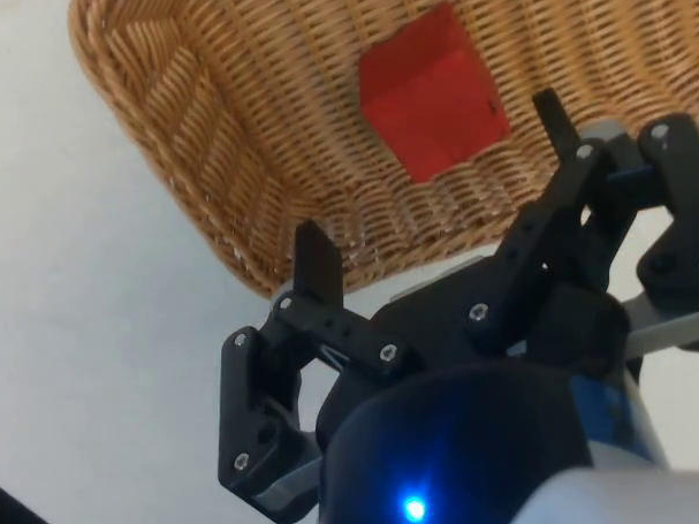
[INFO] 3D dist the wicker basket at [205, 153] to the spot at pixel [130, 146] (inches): 3
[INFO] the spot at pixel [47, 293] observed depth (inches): 18
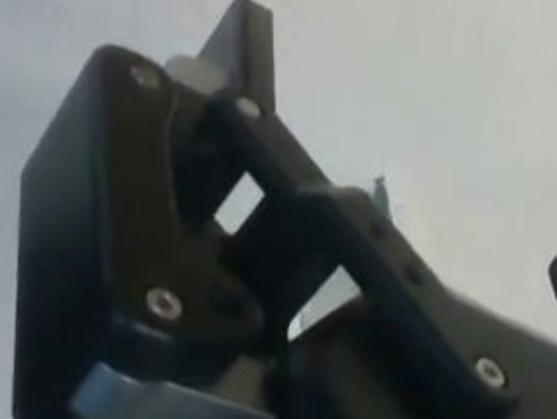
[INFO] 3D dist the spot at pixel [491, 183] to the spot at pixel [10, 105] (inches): 9
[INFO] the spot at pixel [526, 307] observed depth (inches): 27
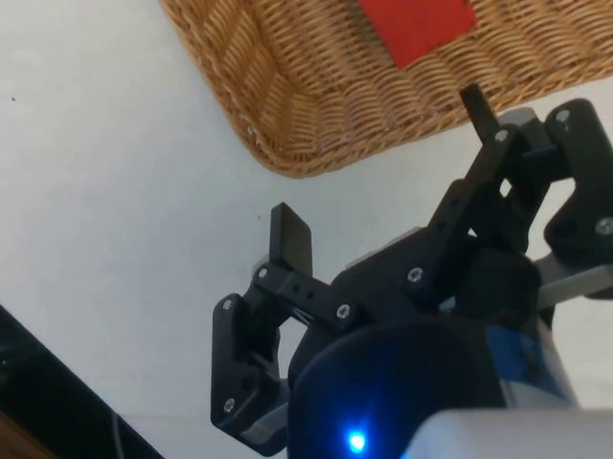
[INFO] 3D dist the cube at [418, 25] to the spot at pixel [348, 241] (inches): 9
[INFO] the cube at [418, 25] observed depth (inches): 13
